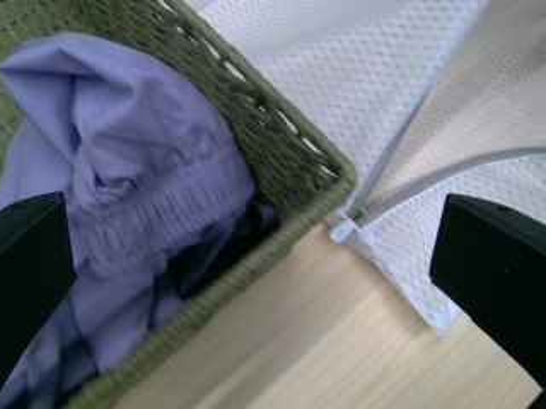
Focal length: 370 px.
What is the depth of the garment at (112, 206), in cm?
19.2
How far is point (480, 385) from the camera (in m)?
0.235
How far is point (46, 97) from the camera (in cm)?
17.7
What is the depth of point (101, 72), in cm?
16.5
